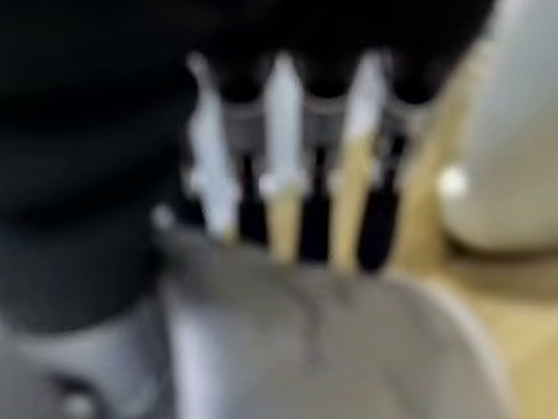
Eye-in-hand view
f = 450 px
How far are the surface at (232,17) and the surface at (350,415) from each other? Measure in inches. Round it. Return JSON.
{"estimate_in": 3}

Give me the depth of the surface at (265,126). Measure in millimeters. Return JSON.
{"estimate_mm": 110}

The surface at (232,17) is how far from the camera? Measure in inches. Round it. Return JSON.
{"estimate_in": 3}

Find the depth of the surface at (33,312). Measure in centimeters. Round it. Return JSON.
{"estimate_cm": 9}

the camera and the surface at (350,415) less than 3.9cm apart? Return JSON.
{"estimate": false}

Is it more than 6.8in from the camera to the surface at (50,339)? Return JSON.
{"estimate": false}

